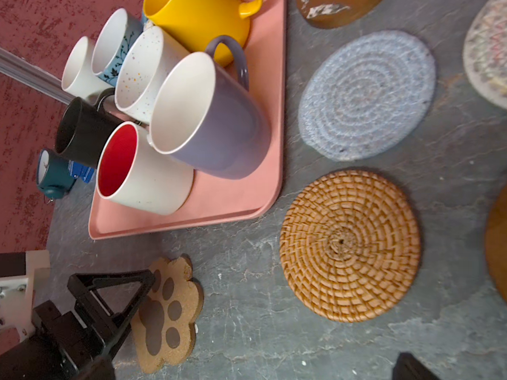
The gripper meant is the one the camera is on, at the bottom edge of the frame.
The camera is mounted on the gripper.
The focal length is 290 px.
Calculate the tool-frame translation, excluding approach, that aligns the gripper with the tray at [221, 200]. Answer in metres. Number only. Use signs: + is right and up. (-0.027, -0.045)
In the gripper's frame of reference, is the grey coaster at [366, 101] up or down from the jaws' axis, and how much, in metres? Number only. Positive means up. 0.057
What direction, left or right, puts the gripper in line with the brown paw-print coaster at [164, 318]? left
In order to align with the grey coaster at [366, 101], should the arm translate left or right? right
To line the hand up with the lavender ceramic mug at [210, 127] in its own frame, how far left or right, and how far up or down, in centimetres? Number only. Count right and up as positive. (-2.8, 3.9)
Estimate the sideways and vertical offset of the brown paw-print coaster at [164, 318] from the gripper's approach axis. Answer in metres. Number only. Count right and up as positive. (-0.092, -0.161)
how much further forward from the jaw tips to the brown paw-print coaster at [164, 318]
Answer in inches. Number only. 7.0
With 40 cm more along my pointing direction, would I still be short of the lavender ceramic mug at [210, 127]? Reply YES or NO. NO
